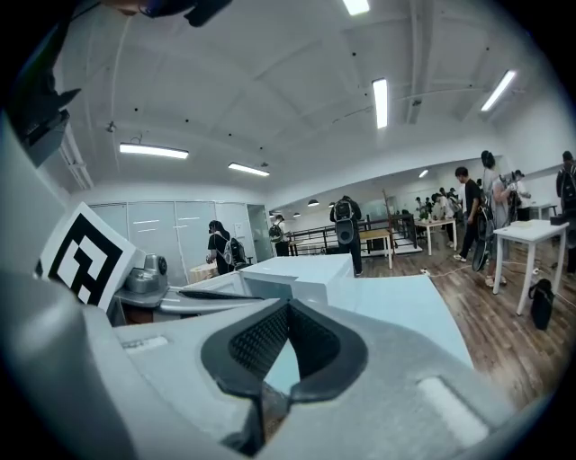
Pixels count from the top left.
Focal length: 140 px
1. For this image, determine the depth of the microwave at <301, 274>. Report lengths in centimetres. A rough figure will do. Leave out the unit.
41
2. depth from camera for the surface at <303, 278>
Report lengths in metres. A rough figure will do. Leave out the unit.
0.36
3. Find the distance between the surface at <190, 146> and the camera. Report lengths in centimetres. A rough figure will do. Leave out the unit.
249
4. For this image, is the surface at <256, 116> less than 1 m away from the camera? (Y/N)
N
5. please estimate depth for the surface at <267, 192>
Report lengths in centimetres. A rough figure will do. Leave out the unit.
504
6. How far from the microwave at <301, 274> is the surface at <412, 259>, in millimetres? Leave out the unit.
3414
